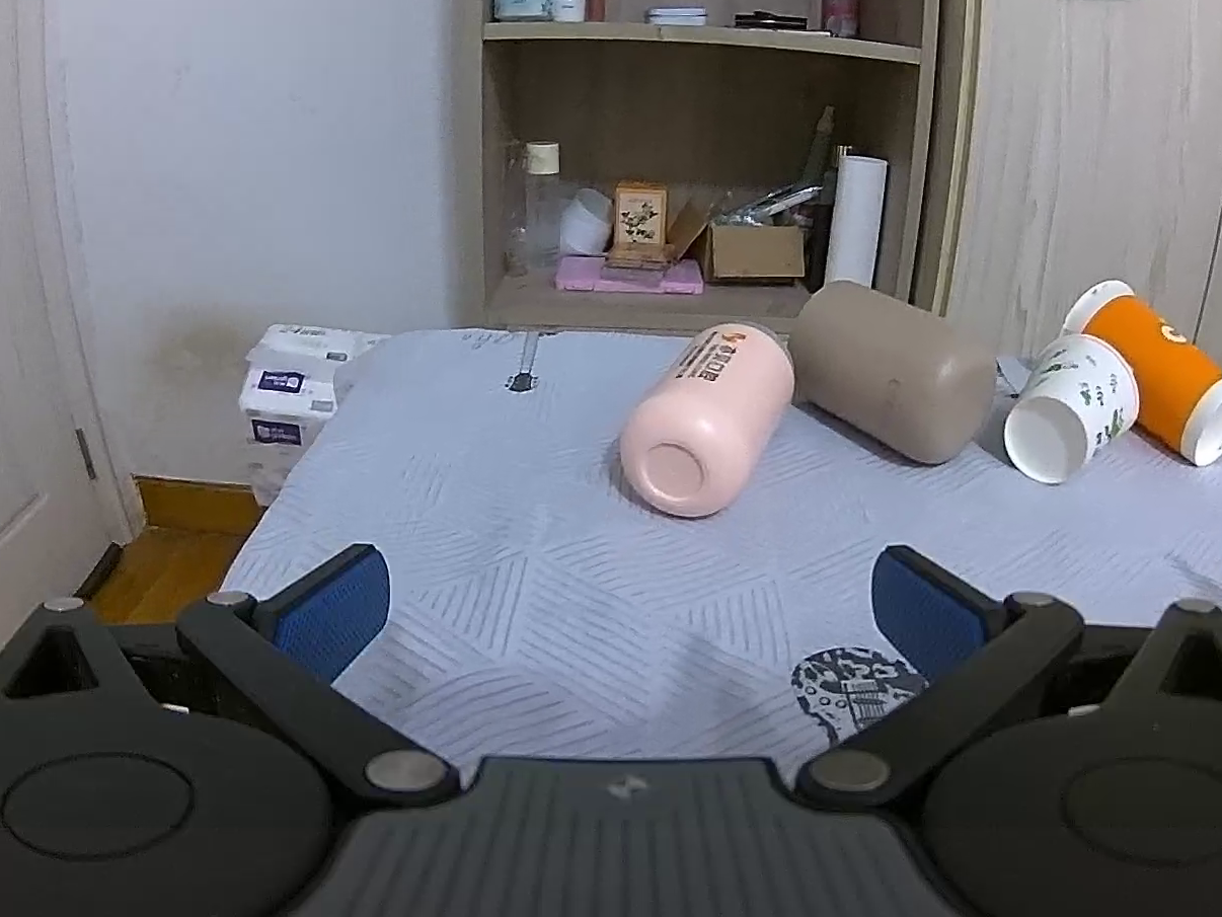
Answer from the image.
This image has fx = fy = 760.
Prompt: A sideways reach starts at the tan cylinder seen at x=874, y=360 and ends at the white paper cup seen at x=1077, y=401. Which image direction is that, left or right?
Response: right

Prompt: If this photo were rotated 90 degrees counterclockwise, would the orange cup seen at x=1196, y=405 be below or above the tan cylinder seen at x=874, y=360?
Response: above

Prompt: If someone blew on the orange cup seen at x=1196, y=405 from the side facing the middle of the photo, which way would it drift in the image, right or left?
Response: right

